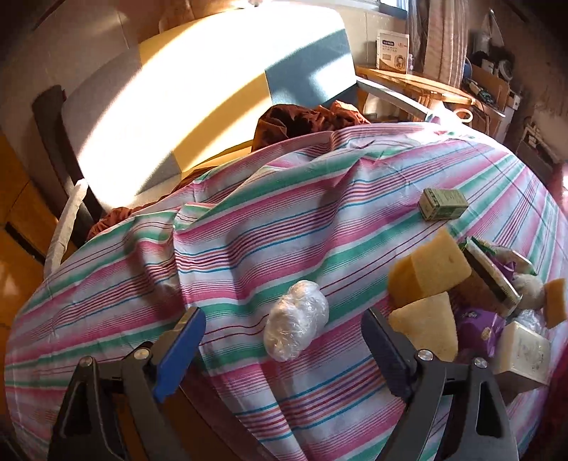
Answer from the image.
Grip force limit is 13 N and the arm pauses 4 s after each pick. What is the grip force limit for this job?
The grip force limit is 13 N.

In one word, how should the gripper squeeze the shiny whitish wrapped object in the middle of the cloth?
Gently

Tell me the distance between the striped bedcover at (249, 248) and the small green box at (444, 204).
approx. 24.6 centimetres

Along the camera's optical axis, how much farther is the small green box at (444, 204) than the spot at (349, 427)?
approx. 8.6 centimetres

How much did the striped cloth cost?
I can't tell what the striped cloth cost from a photo.

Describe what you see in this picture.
Dark gripper fingers reach over a striped cloth with a shiny whitish wrapped object in the middle and a cluster of blocks, packets and small boxes on the right.

